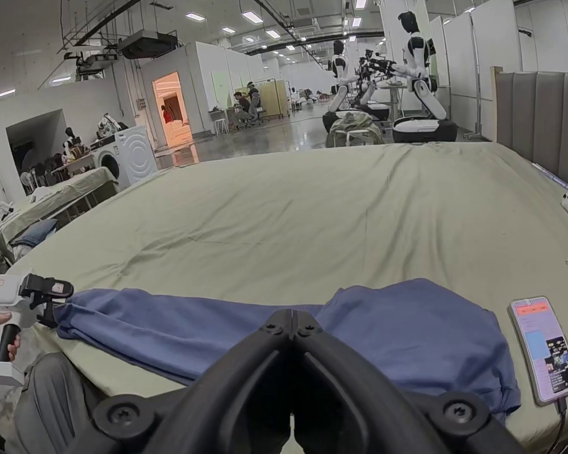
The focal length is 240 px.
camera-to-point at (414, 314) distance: 26.7 centimeters.
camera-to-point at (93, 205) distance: 179.3 centimeters.
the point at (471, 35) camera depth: 182.9 centimeters.
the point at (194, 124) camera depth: 707.5 centimeters.
